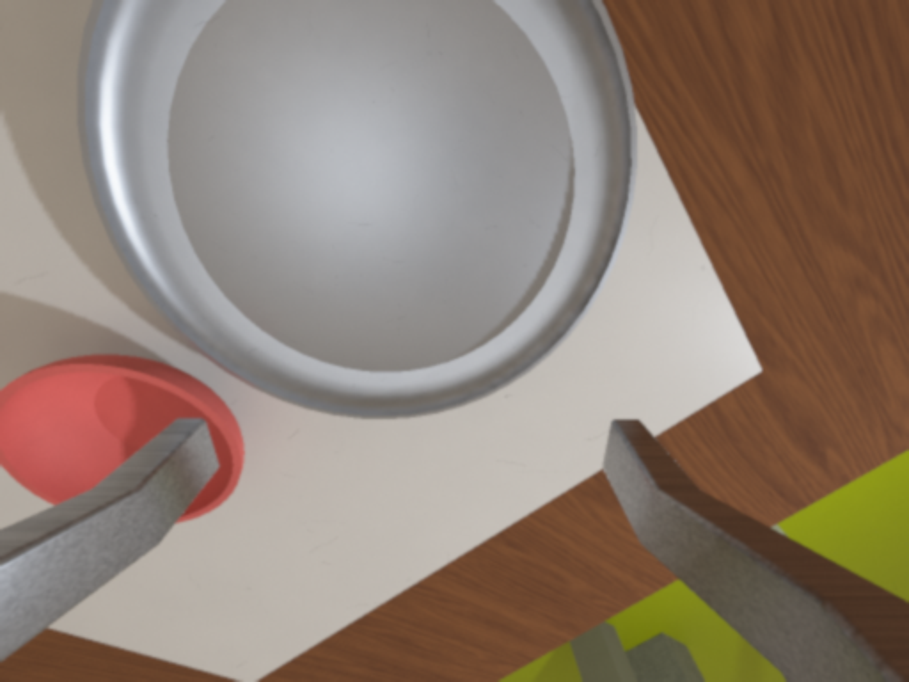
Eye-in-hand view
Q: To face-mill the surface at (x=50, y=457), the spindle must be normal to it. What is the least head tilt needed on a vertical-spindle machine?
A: Around 62°.
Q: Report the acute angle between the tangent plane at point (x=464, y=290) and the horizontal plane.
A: Around 0°.
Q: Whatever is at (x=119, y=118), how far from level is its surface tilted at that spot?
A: Around 31°.
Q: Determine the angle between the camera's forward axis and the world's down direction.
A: Around 31°.
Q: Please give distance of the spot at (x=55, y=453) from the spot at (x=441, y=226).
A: Around 7.3 in.
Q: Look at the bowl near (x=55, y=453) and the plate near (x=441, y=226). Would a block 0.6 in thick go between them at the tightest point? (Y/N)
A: N.
